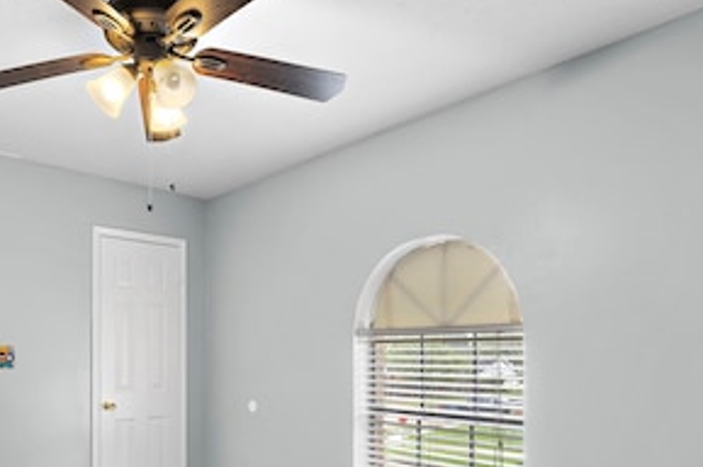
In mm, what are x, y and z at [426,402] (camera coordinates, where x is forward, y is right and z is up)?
(3125, 371, -929)

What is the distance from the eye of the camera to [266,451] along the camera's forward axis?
12.1 feet

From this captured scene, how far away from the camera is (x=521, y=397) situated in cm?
281

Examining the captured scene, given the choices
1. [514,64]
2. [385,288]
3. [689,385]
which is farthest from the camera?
[385,288]

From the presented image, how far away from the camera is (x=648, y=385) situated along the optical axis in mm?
2487

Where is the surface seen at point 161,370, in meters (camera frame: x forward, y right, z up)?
(3.93, -1.42, -1.02)

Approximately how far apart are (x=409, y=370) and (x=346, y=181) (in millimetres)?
1191

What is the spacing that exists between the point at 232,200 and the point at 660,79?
2630 millimetres

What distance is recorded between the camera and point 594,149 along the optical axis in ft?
9.16

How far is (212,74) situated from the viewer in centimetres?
193

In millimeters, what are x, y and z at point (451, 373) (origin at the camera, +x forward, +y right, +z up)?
(3080, 477, -752)

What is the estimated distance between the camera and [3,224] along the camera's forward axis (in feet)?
10.6

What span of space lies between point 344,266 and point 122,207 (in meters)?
1.66

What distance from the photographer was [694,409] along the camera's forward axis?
7.80 feet

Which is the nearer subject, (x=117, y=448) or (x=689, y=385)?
(x=689, y=385)

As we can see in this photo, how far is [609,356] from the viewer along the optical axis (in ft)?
8.51

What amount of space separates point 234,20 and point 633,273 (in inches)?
72.6

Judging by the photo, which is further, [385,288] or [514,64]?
[385,288]

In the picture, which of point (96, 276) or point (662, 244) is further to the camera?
point (96, 276)

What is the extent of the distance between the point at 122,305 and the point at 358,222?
5.69ft

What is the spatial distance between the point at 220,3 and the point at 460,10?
43.2 inches

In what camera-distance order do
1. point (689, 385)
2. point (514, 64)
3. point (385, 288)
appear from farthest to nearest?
1. point (385, 288)
2. point (514, 64)
3. point (689, 385)

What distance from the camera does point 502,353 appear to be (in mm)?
2923
